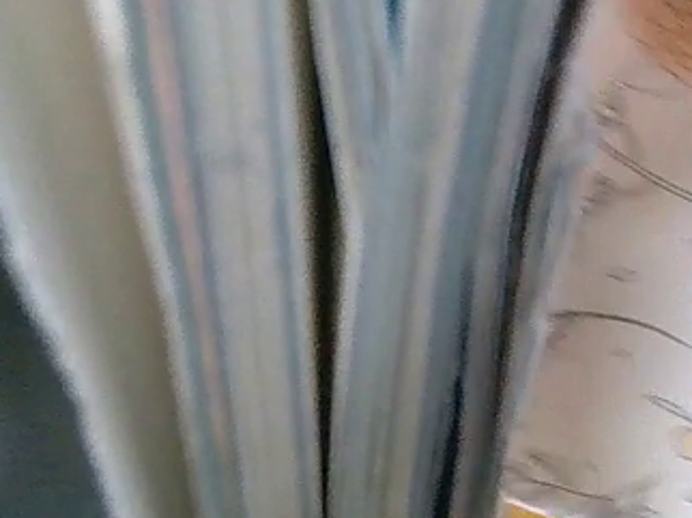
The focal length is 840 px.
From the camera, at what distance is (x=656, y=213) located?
0.189 metres

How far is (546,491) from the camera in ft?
0.765

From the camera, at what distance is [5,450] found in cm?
29.6

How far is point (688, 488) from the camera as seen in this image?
19.8 cm

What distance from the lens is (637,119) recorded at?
0.187 m

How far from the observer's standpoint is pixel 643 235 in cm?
19.3

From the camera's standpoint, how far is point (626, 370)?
204mm

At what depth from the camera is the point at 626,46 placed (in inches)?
7.29

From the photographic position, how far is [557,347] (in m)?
0.220

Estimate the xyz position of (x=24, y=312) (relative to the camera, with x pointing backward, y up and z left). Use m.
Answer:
(-0.289, -0.018, 0.110)
